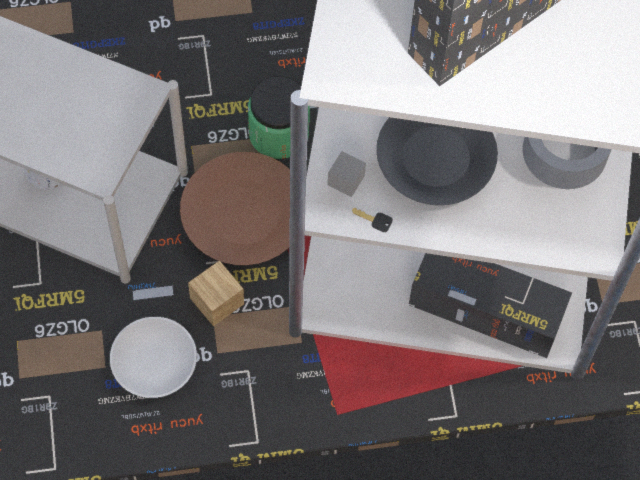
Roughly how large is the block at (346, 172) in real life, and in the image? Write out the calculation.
Physical size ≈ 4.5 cm
Edges: (338, 190), (354, 158)
Apparent size = √((354 - 338)² + (190 - 158)²) = 36 px
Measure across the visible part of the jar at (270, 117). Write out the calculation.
Physical size ≈ 11.9 cm
Edges: (264, 154), (278, 76)
Apparent size = √((278 - 264)² + (154 - 76)²) = 79 px
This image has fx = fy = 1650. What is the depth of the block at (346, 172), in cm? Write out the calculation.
Distance = focal length × physical size / apparent size = 1650 × 4.5 / 36 = 206.2 cm
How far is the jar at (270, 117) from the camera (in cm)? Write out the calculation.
Distance = focal length × physical size / apparent size = 1650 × 11.9 / 79 = 248.5 cm
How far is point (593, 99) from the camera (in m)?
1.74
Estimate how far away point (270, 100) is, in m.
2.37
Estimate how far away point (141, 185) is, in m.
2.40
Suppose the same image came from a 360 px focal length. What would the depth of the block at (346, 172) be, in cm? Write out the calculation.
Distance = focal length × physical size / apparent size = 360 × 4.5 / 36 = 45.0 cm
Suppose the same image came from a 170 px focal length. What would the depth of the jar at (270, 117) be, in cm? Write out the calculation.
Distance = focal length × physical size / apparent size = 170 × 11.9 / 79 = 25.6 cm
